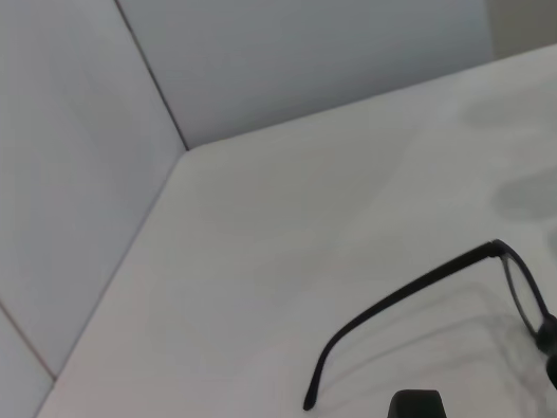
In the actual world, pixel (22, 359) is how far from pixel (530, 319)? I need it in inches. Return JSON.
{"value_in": 13.2}
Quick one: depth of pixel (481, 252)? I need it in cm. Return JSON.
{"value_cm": 43.6}
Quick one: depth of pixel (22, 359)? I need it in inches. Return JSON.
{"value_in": 17.8}
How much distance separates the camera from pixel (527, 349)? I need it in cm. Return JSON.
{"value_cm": 35.3}
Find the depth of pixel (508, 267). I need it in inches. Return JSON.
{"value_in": 16.3}
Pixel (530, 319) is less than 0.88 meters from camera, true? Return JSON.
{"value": true}
